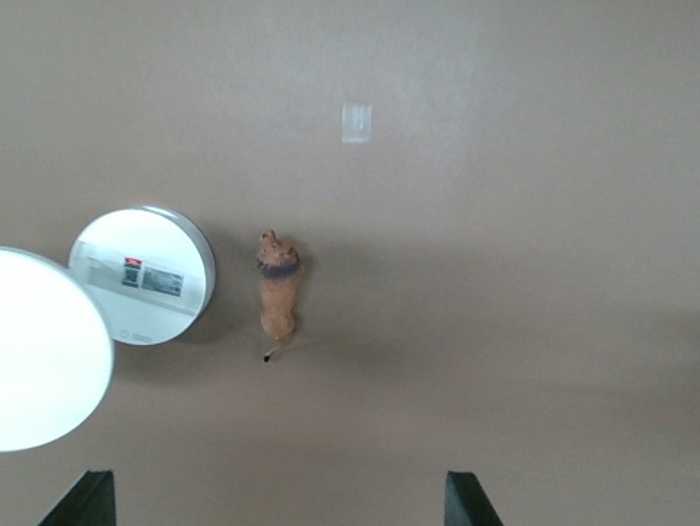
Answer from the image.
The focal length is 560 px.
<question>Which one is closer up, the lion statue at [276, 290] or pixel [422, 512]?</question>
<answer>the lion statue at [276, 290]</answer>
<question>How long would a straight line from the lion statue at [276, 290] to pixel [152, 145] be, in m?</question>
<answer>0.167m</answer>
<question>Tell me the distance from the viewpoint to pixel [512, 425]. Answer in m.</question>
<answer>0.531m</answer>
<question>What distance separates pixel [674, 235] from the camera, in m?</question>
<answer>0.497m</answer>
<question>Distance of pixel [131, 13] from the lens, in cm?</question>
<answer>45.0cm</answer>
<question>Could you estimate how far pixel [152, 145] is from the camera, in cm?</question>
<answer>47.2cm</answer>
